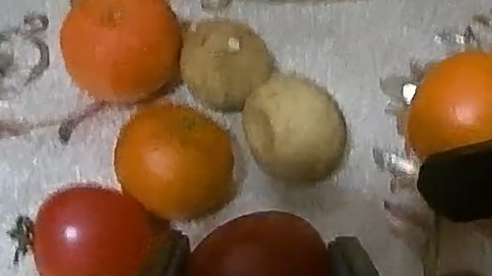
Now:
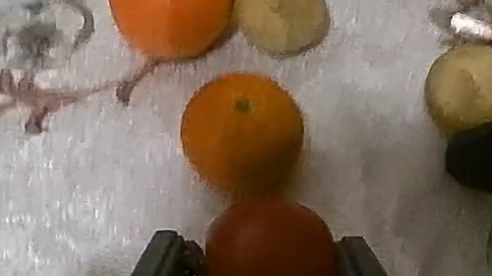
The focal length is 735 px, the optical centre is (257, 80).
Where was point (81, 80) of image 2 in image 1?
[27, 113]
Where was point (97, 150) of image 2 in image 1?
[31, 183]
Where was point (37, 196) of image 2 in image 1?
out of view
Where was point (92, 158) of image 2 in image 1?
[25, 190]
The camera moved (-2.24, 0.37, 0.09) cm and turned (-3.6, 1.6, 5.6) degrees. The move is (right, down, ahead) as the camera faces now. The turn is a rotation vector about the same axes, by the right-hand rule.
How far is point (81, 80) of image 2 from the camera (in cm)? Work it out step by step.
In image 1: (27, 113)
Lens distortion: too large to triangulate
Depth ≈ 20.7 cm
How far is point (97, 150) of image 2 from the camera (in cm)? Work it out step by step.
In image 1: (31, 183)
Lens distortion: too large to triangulate
Depth ≈ 19.4 cm
